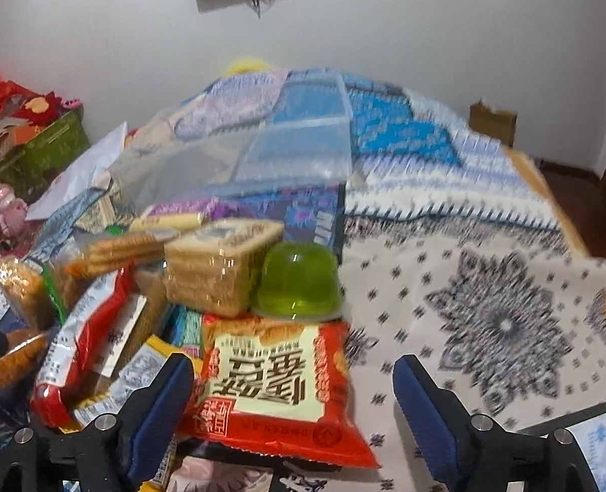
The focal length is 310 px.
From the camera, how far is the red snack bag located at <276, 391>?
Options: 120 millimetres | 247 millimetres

120 millimetres

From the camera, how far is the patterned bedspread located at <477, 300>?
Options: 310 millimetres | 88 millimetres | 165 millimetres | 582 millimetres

165 millimetres

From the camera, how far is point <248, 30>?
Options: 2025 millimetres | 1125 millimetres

1125 millimetres

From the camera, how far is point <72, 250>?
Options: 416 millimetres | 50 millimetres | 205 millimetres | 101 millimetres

205 millimetres

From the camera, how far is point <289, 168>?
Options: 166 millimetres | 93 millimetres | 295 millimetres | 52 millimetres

295 millimetres

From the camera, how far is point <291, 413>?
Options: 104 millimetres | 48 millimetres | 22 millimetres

104 millimetres

